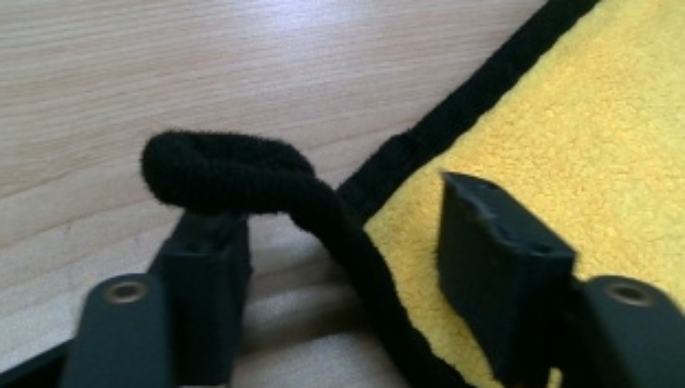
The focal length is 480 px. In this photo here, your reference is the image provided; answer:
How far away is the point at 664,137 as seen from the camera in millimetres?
125

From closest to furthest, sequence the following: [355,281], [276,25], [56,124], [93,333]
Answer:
[93,333] → [355,281] → [56,124] → [276,25]

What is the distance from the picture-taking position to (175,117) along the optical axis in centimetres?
12.8

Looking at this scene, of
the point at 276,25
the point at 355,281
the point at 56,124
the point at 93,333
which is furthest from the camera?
the point at 276,25

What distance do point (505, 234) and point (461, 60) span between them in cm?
8.5

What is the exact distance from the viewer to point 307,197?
79 mm

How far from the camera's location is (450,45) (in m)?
0.151

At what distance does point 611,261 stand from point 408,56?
7.9cm

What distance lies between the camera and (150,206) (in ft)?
0.375

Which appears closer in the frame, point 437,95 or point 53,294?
point 53,294

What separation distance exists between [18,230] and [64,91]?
4.4cm

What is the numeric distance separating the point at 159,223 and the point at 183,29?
67mm

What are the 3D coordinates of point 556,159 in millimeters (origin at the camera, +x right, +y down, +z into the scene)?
(50, -8, 117)

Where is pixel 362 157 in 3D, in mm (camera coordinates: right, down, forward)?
(4, -9, 118)

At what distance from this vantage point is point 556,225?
0.106 meters

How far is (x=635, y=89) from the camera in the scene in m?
0.137

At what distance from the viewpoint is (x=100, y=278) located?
10.4 cm

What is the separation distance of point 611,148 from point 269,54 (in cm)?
9.4

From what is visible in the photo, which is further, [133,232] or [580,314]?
[133,232]

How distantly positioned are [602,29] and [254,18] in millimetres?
107

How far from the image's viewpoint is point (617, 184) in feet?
0.373

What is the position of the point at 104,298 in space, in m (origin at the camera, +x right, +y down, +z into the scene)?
(-0.034, 0.015, 0.065)
